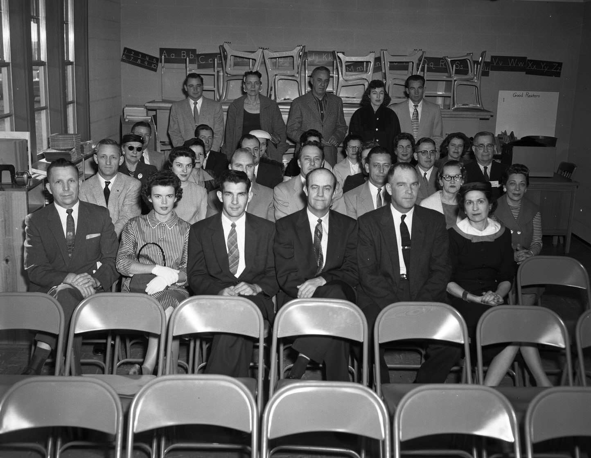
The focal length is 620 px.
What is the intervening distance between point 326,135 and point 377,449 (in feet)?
14.6

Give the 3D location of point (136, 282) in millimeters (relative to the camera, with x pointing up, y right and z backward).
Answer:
(-313, -933, -3645)

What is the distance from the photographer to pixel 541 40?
8.67m

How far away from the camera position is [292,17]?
28.0 ft

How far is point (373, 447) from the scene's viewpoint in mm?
2766

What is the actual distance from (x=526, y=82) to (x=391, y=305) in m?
7.04

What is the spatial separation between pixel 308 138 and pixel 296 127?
3.37 feet

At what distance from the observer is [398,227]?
12.2ft

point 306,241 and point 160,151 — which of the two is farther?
point 160,151

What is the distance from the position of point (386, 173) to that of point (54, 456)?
116 inches

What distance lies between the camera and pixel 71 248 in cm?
372

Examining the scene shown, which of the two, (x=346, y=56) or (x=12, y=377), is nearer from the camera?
(x=12, y=377)

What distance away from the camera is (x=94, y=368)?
389 cm

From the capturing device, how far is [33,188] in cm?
421

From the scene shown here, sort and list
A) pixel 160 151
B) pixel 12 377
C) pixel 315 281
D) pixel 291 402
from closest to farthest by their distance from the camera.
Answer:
pixel 291 402 < pixel 12 377 < pixel 315 281 < pixel 160 151

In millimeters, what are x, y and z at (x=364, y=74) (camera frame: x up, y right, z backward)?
(2075, 932, -8344)

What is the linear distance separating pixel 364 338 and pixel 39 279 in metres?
1.95

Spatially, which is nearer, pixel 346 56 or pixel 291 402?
pixel 291 402

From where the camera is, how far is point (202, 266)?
363 centimetres

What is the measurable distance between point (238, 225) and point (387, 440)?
1853 mm

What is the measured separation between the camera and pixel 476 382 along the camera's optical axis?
3.51m

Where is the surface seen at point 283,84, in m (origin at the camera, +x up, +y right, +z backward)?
(2.02, -0.17, -8.66)

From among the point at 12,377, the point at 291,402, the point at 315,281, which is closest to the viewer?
the point at 291,402
